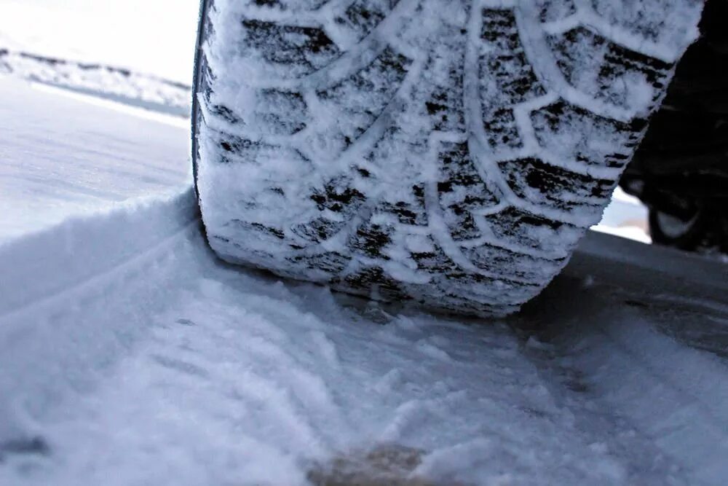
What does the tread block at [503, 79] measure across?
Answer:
Probably around 2.3 cm.
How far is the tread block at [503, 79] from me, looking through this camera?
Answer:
Looks like 28.5 cm.
